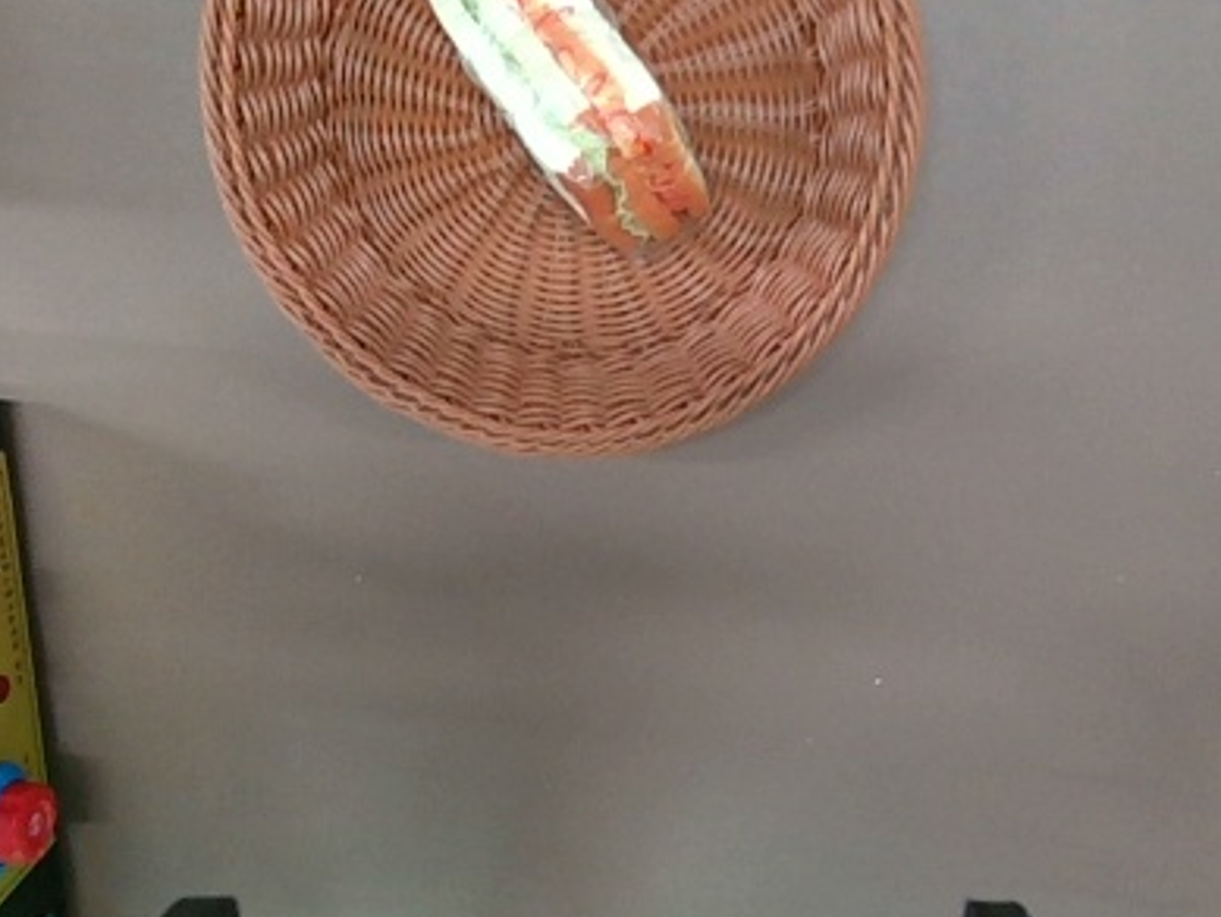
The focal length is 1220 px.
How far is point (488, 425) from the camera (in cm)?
53.5
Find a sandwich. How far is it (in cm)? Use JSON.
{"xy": [566, 70], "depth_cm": 43.9}
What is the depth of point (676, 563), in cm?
62.0
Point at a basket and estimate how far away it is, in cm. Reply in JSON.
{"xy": [318, 290], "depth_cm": 52.8}
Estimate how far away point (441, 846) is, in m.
0.685
